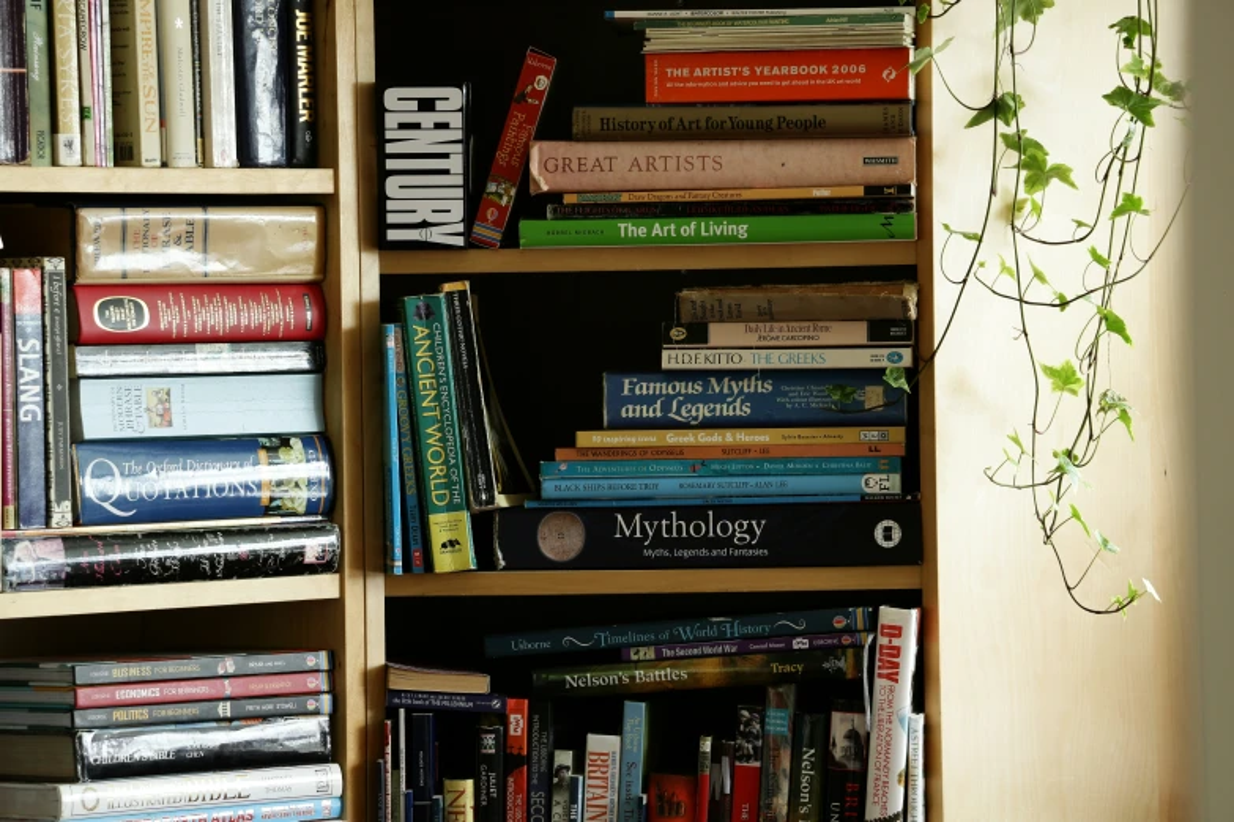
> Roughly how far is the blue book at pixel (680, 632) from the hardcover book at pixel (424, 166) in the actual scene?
1.4 feet
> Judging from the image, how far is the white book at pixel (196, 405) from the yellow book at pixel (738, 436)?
1.4 feet
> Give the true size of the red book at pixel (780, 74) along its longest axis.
0.7 feet
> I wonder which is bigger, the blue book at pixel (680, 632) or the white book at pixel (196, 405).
the blue book
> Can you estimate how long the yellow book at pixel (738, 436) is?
0.9 feet
